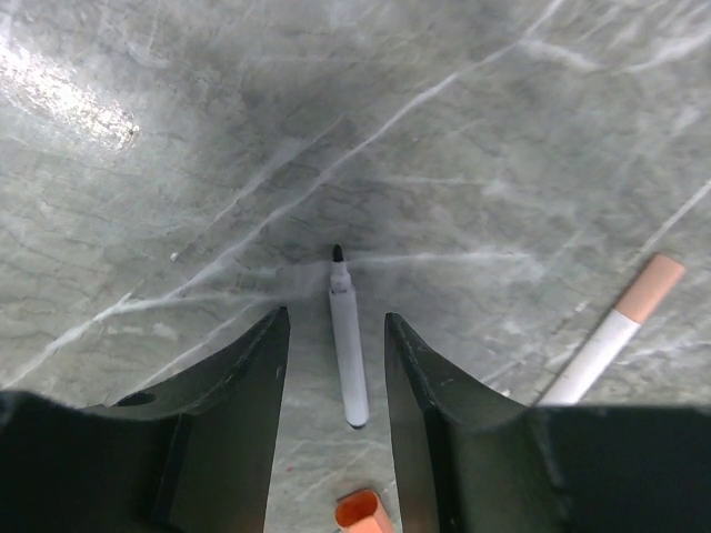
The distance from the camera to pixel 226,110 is 115 millimetres.
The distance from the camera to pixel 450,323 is 178 millimetres.
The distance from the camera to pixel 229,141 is 119 millimetres.
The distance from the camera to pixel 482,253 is 163 millimetres.
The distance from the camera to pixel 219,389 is 81 millimetres.
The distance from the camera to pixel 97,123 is 109 millimetres.
